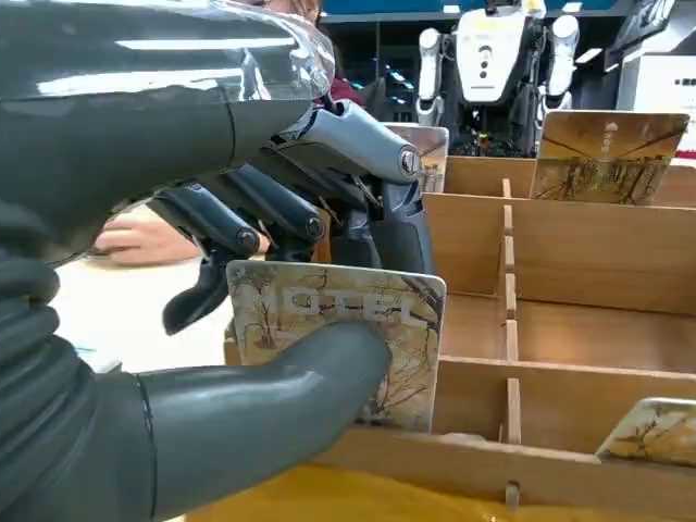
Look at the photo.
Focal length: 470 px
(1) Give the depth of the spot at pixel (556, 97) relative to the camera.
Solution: 1779 mm
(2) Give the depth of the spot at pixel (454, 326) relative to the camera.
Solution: 212 mm
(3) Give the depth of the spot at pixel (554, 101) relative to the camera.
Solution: 1801 mm
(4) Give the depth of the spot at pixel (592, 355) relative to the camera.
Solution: 190 mm
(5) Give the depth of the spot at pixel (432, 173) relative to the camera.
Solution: 240 mm
